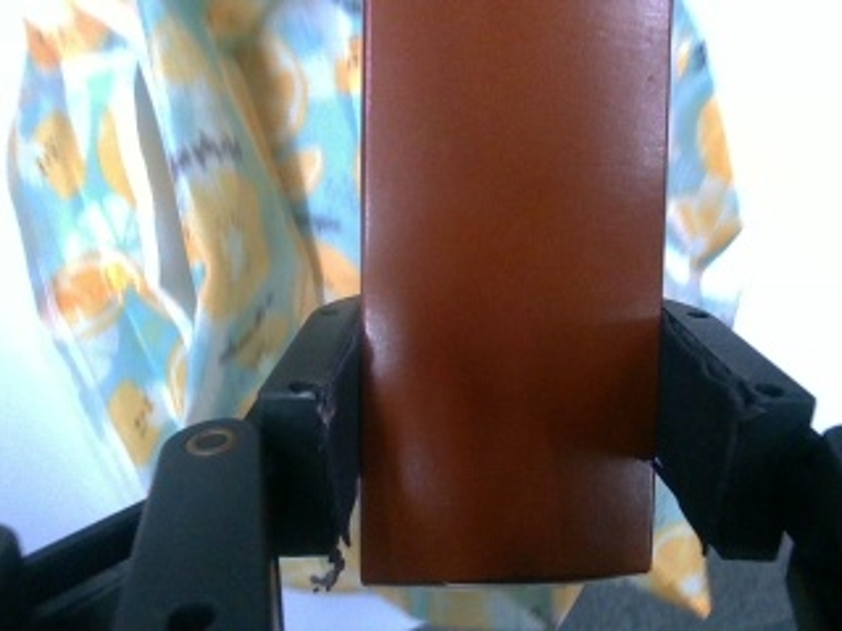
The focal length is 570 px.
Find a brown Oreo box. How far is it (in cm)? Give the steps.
Position in the image: (514, 164)
Opposite edges: (365, 290), (660, 292)
Span in pixels = sqrt((660 - 365)**2 + (292 - 290)**2) = 295 px
Real span ~ 4.2 cm
Depth = focal length * real span / span in pixels = 570 * 4.2 / 295 = 8.1 cm
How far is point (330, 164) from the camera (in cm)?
23.1
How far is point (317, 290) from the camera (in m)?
0.230
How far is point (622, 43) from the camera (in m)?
0.082
